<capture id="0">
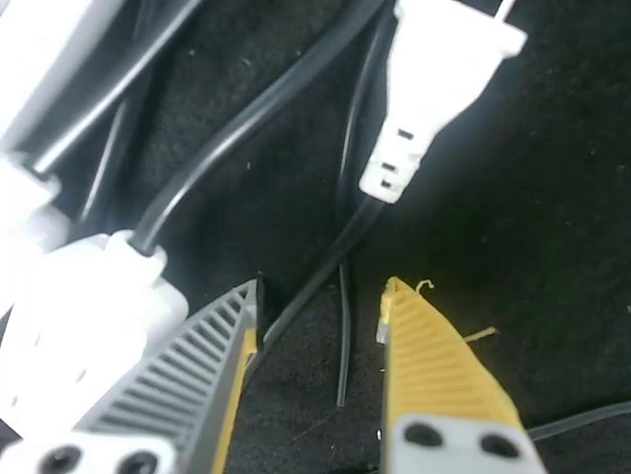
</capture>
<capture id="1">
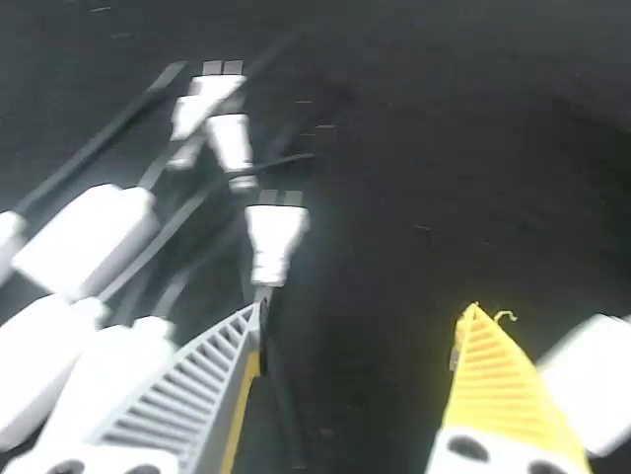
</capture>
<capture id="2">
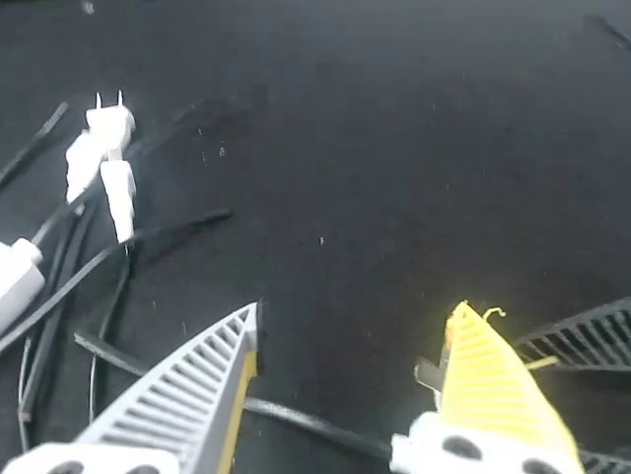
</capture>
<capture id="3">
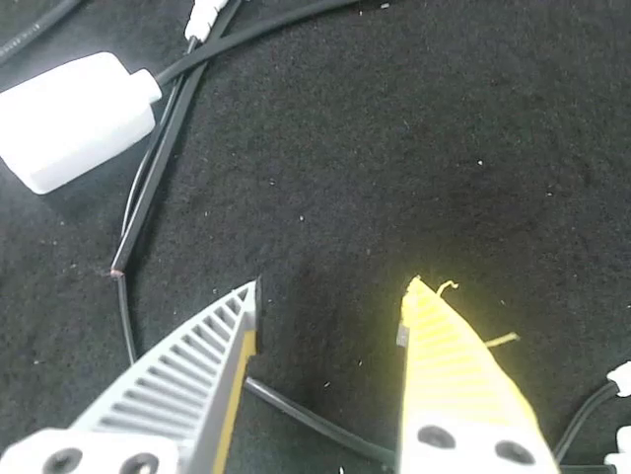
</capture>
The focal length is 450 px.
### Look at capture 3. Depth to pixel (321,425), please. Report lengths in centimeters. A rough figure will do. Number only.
15

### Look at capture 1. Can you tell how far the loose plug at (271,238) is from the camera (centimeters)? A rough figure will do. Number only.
21

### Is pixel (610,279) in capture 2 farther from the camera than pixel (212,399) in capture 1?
Yes.

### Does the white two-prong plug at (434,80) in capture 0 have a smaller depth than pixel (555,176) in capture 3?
Yes.

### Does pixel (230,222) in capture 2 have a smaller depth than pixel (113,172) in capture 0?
No.

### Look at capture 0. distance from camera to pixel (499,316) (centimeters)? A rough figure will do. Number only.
13

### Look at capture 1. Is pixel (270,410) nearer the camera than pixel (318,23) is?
Yes.

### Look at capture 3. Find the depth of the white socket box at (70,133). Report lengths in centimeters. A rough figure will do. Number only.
15

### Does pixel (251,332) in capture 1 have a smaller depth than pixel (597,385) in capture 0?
Yes.

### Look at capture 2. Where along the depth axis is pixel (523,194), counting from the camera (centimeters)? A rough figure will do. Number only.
26

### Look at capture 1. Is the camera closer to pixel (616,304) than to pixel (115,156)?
Yes.

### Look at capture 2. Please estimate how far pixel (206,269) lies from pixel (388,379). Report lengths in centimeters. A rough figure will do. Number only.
10

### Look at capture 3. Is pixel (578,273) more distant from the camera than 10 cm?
Yes.

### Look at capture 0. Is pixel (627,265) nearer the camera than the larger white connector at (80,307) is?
No.

